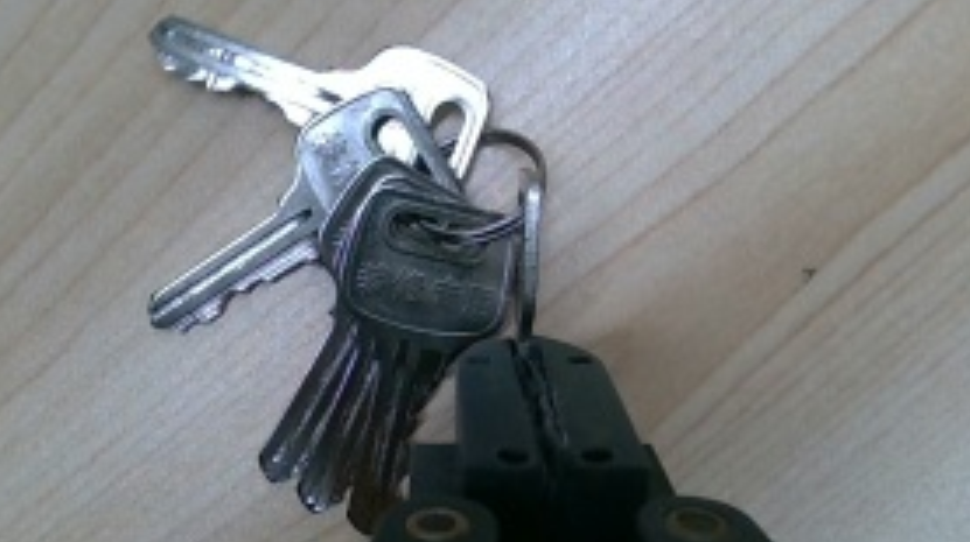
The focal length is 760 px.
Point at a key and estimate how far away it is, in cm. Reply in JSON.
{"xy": [201, 54], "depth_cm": 11.6}
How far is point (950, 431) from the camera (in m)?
0.112
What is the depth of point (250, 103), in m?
0.117
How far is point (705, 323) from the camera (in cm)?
11.4
